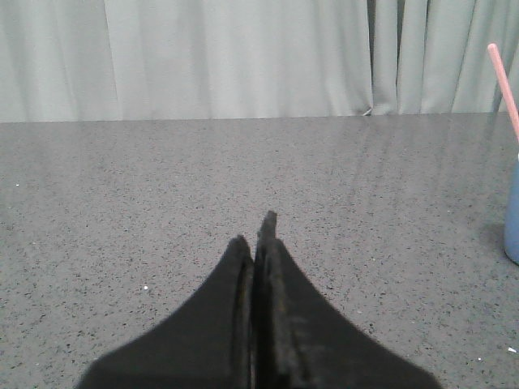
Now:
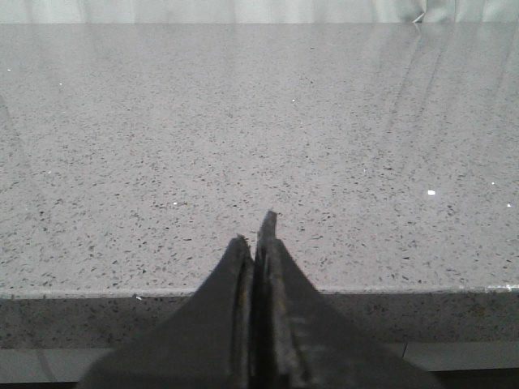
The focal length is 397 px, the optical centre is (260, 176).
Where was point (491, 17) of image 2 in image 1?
[428, 110]
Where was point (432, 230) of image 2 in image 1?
hidden
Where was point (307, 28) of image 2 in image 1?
[273, 124]
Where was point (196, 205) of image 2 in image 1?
hidden
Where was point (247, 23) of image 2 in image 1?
[222, 118]
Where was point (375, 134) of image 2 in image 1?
[321, 250]
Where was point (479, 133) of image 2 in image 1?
[400, 248]
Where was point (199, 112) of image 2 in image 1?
[182, 229]
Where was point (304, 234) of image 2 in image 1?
hidden
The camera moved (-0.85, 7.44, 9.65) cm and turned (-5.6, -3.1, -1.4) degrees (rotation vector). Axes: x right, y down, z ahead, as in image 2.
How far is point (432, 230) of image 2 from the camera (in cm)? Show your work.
Same point in image 1: hidden, so can't triangulate
Depth by eye: about 22.1 cm
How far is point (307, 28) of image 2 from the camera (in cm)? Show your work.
Same point in image 1: (273, 124)
Lens distortion: small
Without the rotation = (273, 124) rotated by (5.6, 3.1, 1.4) degrees = (297, 84)
Disparity in y = 84 - 28 = 56 px
Pixels from centre = 84 - 176 = -92 px
Depth = (focal length * move down - pixels from centre * move ahead) / disparity = (397 * 7.44 - (-92) * 9.65) / 56 = (2953.68 - (-887.8)) / 56 = 3841.48 / 56 = 68.6 cm
